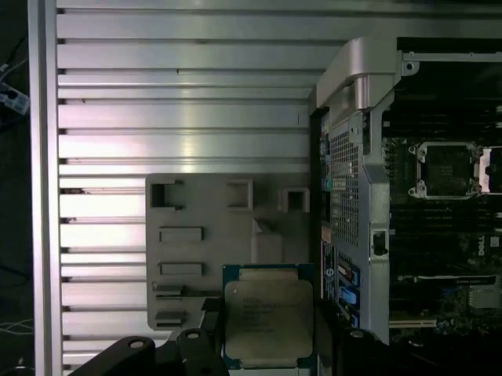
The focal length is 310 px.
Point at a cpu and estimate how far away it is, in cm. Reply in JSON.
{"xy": [268, 316], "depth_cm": 14.5}
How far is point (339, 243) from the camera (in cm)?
33.3
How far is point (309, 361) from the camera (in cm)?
14.6
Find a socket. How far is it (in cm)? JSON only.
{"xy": [447, 168], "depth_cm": 40.3}
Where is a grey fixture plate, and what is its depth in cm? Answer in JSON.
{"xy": [195, 235], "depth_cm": 39.8}
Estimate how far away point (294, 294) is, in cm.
14.6
